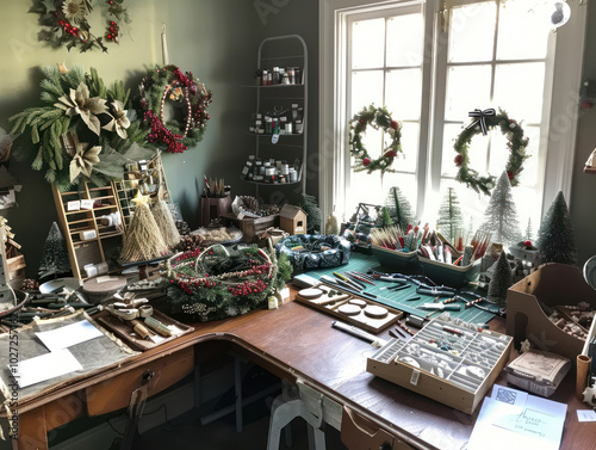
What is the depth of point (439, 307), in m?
2.119
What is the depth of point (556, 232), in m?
2.131
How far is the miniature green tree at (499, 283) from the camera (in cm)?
208.8
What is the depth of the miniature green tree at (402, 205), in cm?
284.2
